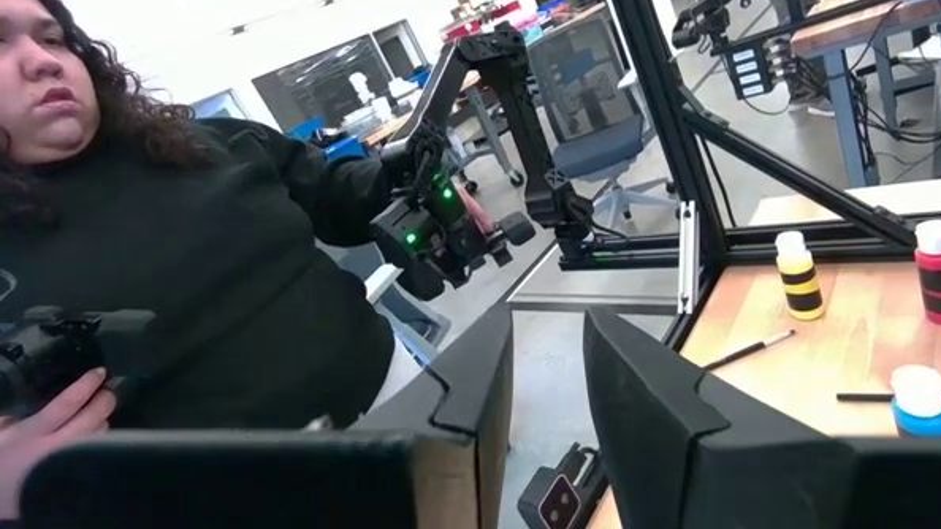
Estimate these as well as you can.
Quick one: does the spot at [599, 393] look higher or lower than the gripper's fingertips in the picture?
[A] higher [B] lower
[B] lower

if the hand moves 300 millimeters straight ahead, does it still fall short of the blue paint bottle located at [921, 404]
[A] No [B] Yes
[A] No

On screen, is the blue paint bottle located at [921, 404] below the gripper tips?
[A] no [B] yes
[B] yes

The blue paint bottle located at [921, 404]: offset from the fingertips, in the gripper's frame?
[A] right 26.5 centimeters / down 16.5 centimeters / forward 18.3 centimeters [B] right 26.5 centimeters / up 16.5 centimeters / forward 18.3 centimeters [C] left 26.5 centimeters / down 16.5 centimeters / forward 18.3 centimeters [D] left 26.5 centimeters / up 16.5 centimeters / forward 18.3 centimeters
[A] right 26.5 centimeters / down 16.5 centimeters / forward 18.3 centimeters

